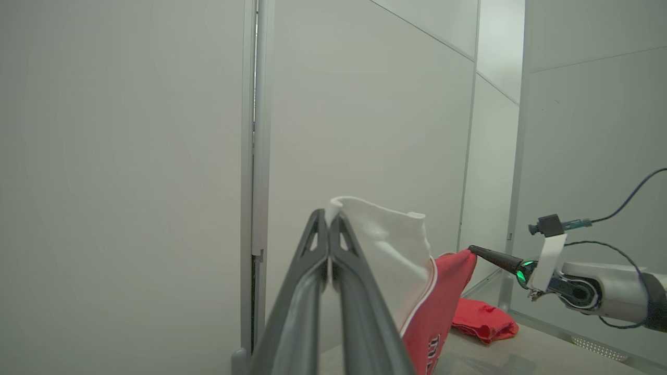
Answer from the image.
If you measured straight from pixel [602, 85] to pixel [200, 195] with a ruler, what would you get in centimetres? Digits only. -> 133.8
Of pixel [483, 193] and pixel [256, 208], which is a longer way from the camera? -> pixel [483, 193]
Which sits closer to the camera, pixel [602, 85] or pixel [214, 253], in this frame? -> pixel [214, 253]
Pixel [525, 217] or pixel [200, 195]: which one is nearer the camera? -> pixel [200, 195]
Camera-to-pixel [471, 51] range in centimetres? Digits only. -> 102.4
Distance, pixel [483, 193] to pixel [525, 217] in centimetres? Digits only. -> 18.8
